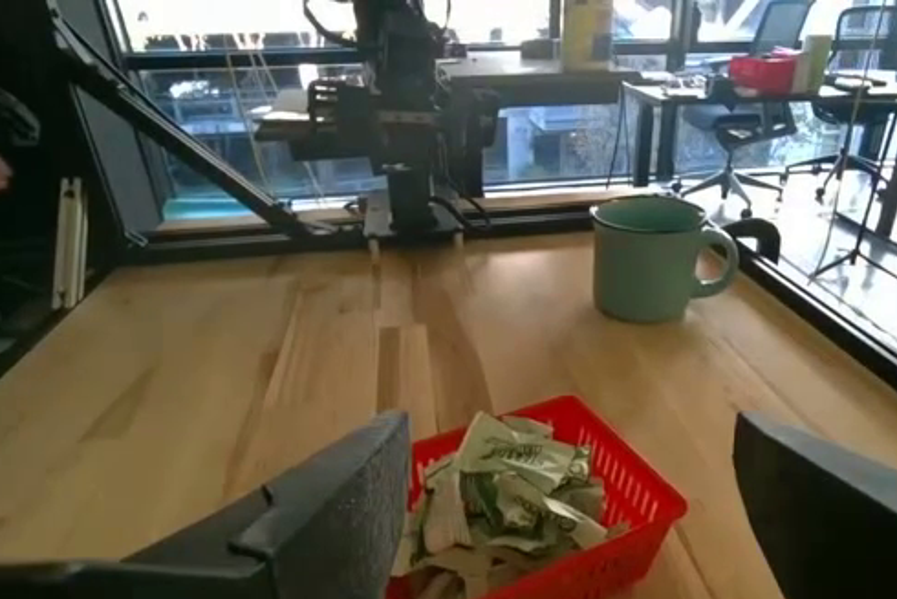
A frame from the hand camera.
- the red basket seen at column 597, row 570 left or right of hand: right
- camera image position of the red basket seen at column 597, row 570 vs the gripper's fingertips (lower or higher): lower
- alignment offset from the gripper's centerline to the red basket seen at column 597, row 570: 2.3 centimetres right and 15.1 centimetres down
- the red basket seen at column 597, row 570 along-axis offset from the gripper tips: 13.1 centimetres
